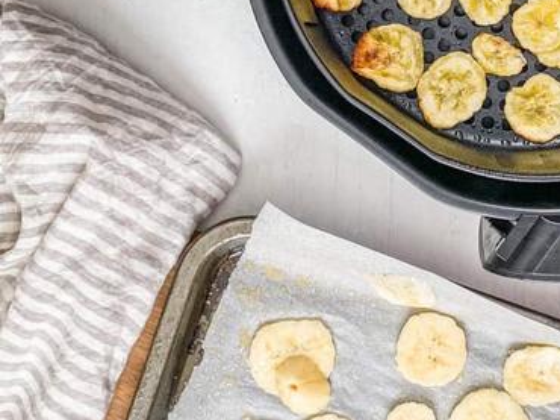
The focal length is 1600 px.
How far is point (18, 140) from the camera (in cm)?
63.7
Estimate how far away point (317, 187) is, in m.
0.653
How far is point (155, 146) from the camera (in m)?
0.639
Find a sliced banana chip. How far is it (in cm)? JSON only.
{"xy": [288, 347], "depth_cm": 64.8}
